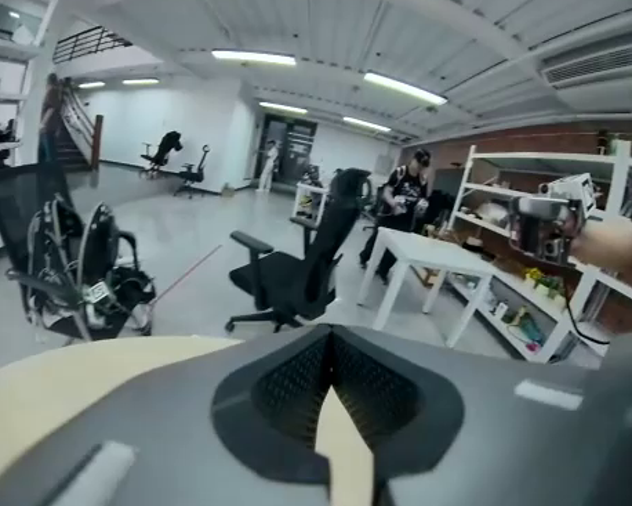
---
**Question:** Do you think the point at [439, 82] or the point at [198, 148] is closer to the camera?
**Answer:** the point at [439, 82]

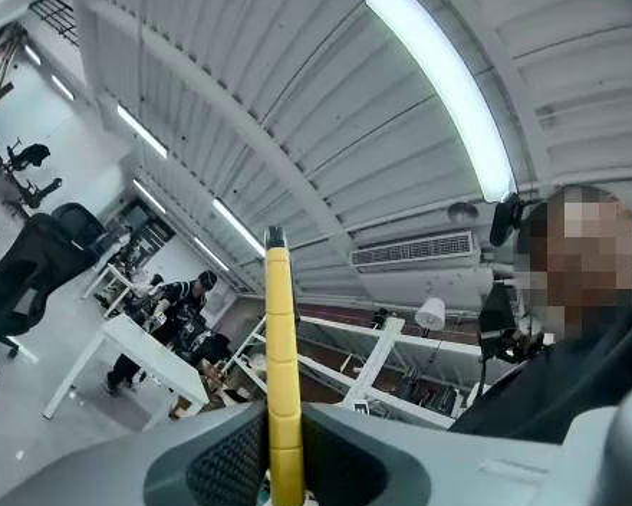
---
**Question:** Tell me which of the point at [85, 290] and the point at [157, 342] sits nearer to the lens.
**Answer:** the point at [157, 342]

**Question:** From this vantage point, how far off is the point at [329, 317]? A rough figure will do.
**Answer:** 3.1 m

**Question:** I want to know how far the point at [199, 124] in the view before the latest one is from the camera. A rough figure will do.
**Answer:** 4.0 m

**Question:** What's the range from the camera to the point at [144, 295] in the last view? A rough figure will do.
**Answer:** 3.1 m

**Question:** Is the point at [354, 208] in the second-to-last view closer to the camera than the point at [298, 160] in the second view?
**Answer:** yes

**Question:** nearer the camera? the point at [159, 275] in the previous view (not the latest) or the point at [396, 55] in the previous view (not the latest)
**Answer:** the point at [159, 275] in the previous view (not the latest)

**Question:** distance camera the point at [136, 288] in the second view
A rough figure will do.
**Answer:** 3.0 m

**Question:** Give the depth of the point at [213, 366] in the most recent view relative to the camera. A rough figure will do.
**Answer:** 2.3 m

